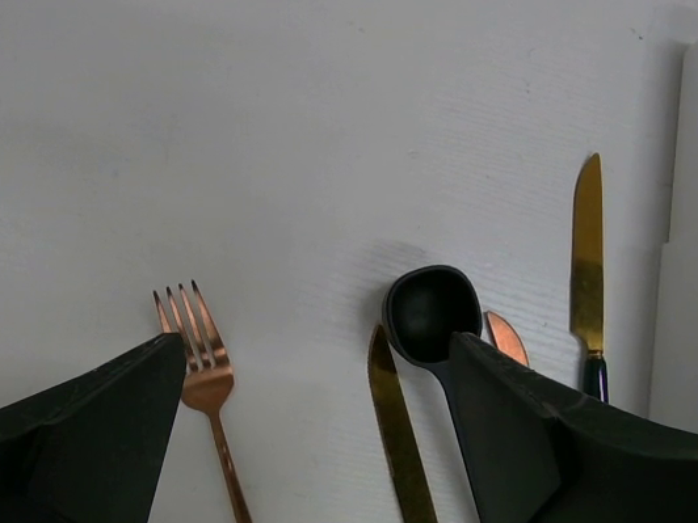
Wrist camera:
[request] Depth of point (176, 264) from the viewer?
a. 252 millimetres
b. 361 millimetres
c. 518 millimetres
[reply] a
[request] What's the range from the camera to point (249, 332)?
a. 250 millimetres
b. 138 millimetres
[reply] a
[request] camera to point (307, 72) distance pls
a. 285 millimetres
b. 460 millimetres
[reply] a
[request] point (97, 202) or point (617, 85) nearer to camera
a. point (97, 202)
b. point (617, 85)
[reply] a
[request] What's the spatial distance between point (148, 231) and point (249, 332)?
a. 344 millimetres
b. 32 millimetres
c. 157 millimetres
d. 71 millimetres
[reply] d
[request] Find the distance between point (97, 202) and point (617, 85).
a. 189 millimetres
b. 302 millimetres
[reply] b
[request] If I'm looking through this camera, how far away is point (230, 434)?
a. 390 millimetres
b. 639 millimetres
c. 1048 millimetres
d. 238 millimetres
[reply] d
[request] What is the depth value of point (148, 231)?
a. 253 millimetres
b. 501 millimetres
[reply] a
